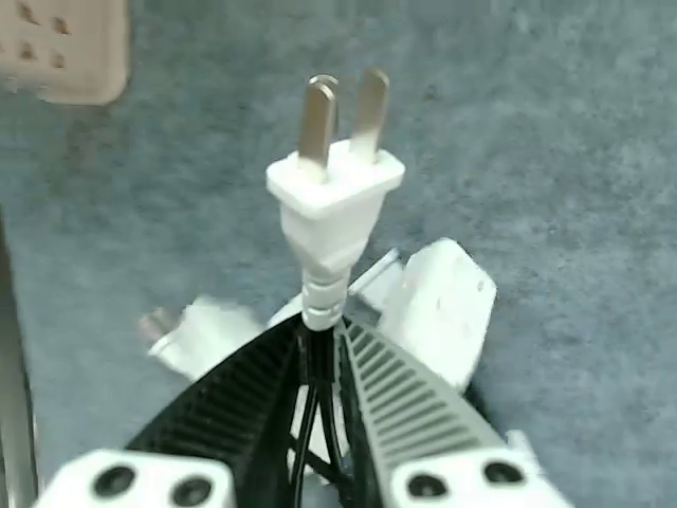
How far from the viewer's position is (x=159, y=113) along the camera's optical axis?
221 millimetres

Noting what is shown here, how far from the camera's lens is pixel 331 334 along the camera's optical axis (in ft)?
0.415

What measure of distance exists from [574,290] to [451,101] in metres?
0.079

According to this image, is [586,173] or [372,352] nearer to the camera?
[372,352]

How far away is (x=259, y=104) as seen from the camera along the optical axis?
0.201 meters

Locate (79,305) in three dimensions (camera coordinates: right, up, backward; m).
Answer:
(-0.138, -0.028, -0.258)

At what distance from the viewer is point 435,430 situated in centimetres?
8.7

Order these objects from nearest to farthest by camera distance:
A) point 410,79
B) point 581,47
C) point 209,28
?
point 581,47, point 410,79, point 209,28

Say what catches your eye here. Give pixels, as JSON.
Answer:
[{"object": "cord", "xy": [315, 406]}]

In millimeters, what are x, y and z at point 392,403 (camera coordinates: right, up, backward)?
(11, -30, -95)

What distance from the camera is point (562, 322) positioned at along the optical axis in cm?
16.9

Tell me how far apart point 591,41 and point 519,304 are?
90 millimetres

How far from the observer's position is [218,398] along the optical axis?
0.310ft

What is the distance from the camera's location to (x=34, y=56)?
7.30 inches

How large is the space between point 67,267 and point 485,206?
8.55 inches

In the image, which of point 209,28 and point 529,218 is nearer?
point 529,218

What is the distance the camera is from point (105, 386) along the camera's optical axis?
25.9 centimetres

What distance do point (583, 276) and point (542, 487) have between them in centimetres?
11.1
